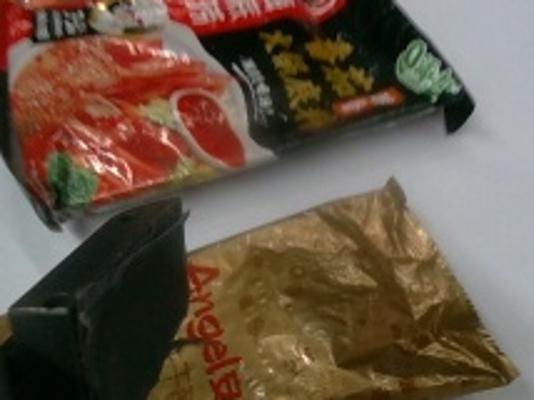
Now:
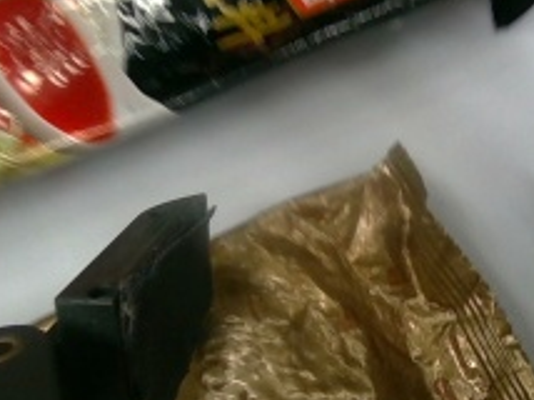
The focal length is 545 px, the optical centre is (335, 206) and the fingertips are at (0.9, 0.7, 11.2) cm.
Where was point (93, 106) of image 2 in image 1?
[234, 150]
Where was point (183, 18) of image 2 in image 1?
[278, 113]
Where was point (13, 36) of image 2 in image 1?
[193, 113]
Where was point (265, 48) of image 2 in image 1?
[323, 130]
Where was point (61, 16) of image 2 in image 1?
[216, 106]
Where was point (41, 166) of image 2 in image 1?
[204, 177]
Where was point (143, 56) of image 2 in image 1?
[257, 129]
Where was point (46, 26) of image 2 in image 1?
[209, 110]
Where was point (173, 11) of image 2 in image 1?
[274, 109]
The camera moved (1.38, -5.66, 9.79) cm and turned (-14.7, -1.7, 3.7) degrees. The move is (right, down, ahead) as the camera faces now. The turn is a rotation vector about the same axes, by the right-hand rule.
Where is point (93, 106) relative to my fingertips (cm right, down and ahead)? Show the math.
Match in image 1: (234, 150)
Lens distortion: small
Corrected for the turn = (234, 150) rotated by (14.7, 1.7, -3.7) degrees = (237, 9)
Disparity in x = 237 - 93 = 144 px
Pixels from centre = 237 - 335 = -98 px
Depth = (focal length × move right - pixels from centre × move ahead) / disparity = (545 × 1.38 - (-98) × 9.79) / 144 = (752.1 - (-959.42)) / 144 = 1711.52 / 144 = 11.9 cm
Right of the camera = (x - centre x) × depth / focal length = (93 - 335) × 11.9 / 545 = -5.3 cm
Down from the camera = (y - centre y) × depth / focal length = (106 - 206) × 11.9 / 545 = -2.2 cm
From the fingertips = (right, down, depth) - fingertips = (-5.3, -2.2, 11.9) - (0.9, 0.7, 11.2) = (-6.2, -2.9, 0.7) cm
Between the fingers? no
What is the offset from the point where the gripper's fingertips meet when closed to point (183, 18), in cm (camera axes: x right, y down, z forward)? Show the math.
Match in image 1: (278, 113)
Lens distortion: small
Corrected for the turn = (278, 113) rotated by (14.7, 1.7, -3.7) degrees = (279, -37)
Disparity in x = 279 - 183 = 96 px
Pixels from centre = 279 - 335 = -56 px
Depth = (focal length × move right - pixels from centre × move ahead) / disparity = (545 × 1.38 - (-56) × 9.79) / 96 = (752.1 - (-548.24)) / 96 = 1300.34 / 96 = 13.5 cm
Right of the camera = (x - centre x) × depth / focal length = (183 - 335) × 13.5 / 545 = -3.8 cm
Down from the camera = (y - centre y) × depth / focal length = (18 - 206) × 13.5 / 545 = -4.7 cm
From the fingertips = (right, down, depth) - fingertips = (-3.8, -4.7, 13.5) - (0.9, 0.7, 11.2) = (-4.7, -5.4, 2.3) cm
Between the fingers? no
